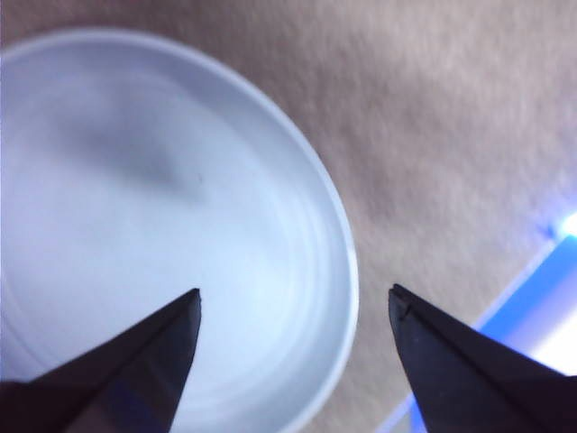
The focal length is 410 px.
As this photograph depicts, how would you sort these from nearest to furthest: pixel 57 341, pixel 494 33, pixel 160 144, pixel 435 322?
pixel 435 322
pixel 494 33
pixel 160 144
pixel 57 341

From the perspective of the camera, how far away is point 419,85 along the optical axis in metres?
0.17

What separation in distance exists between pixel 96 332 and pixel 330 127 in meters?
0.16

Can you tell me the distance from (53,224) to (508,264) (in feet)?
0.69

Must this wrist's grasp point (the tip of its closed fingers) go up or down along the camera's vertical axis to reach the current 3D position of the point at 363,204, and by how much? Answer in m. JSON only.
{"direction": "up", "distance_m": 0.035}

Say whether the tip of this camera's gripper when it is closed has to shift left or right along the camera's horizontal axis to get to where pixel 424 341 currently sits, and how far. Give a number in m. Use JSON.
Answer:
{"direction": "right", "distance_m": 0.027}

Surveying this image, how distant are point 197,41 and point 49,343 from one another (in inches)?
6.67

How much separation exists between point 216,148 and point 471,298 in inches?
5.24

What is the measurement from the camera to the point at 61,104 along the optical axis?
0.18 m

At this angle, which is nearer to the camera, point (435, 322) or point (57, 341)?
point (435, 322)

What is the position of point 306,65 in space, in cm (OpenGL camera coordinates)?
(0.4, 6.3, -16.9)

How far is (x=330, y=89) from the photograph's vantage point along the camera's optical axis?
0.17 m

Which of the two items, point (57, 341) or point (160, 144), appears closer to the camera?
point (160, 144)

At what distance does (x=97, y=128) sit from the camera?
0.18 m

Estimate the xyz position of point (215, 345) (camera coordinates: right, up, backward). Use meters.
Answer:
(-0.040, -0.064, -0.206)

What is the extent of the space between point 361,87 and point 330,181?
4.2 cm

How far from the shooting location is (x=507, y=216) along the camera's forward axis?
6.90 inches

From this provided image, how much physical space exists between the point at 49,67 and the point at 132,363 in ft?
0.49

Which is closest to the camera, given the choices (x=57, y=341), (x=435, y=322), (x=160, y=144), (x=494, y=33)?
(x=435, y=322)

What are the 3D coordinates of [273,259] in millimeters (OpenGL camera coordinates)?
(-10, -20, -190)

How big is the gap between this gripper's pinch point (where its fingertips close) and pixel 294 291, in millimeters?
7

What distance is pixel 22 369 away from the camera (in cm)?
20.9

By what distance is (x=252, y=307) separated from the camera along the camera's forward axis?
0.20 m

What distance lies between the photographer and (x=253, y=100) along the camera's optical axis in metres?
0.16

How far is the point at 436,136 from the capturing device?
171 millimetres

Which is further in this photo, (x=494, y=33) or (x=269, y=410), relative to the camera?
(x=494, y=33)

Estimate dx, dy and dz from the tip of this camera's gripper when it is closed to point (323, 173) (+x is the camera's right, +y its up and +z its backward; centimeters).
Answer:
(1.0, 4.7, -3.9)
